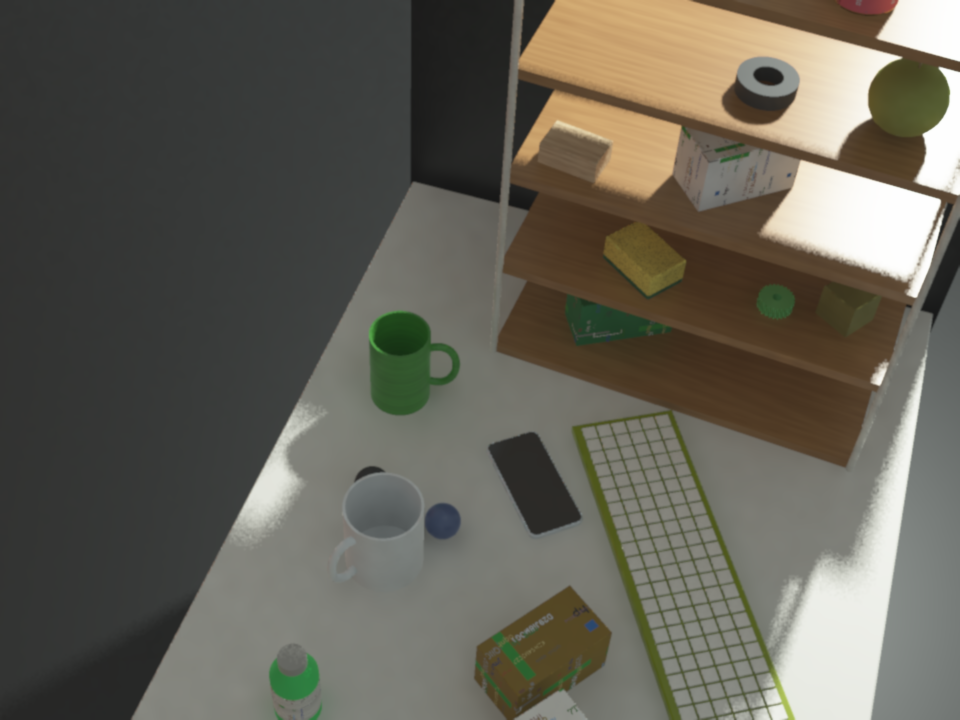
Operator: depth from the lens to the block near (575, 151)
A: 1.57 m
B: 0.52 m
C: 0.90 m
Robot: A
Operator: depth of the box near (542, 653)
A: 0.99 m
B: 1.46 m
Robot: B
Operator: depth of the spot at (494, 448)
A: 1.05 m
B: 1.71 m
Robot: B
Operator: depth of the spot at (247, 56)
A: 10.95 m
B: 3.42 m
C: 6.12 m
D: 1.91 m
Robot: B
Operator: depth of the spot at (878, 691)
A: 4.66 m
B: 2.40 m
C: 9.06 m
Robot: B
